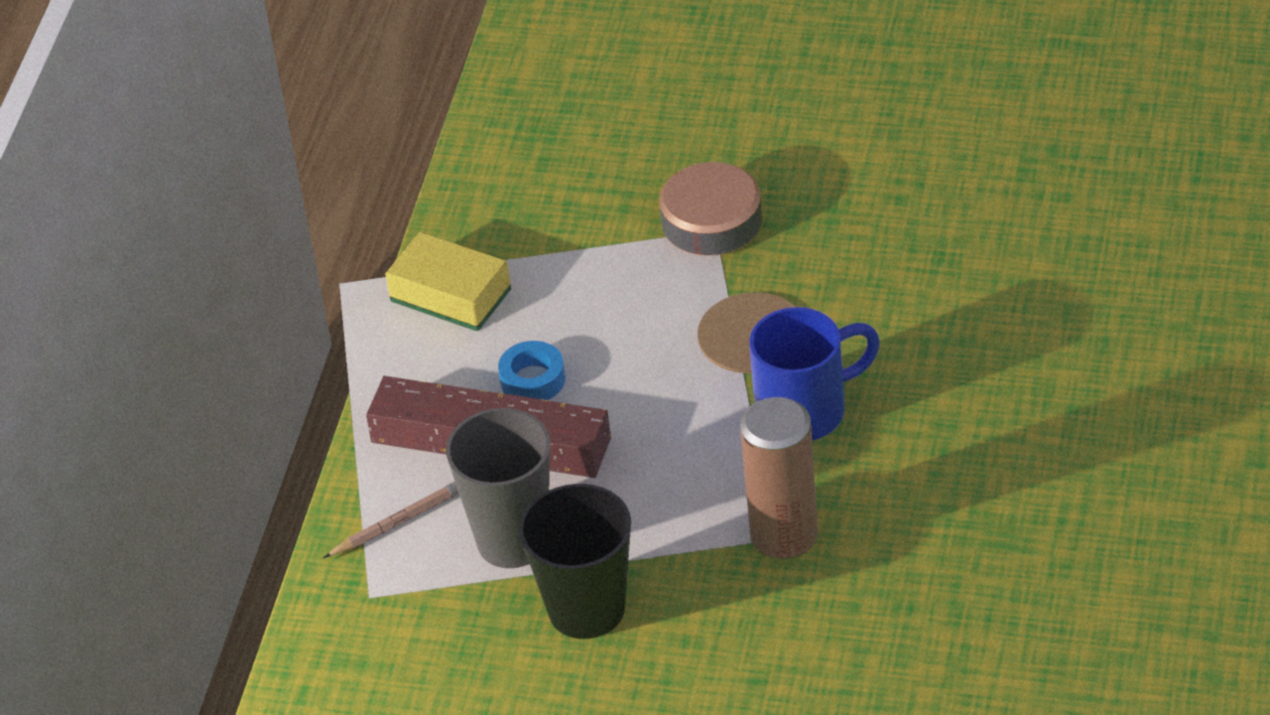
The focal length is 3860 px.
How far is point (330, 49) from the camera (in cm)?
456.3
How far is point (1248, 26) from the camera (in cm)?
337.0
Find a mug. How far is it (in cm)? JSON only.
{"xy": [807, 362], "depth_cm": 310.4}
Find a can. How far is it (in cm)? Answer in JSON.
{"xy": [710, 209], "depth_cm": 321.3}
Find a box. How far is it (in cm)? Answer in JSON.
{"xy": [447, 406], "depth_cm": 308.1}
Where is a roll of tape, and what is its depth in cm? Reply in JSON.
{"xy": [532, 357], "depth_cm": 314.6}
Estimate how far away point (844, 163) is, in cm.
329.1
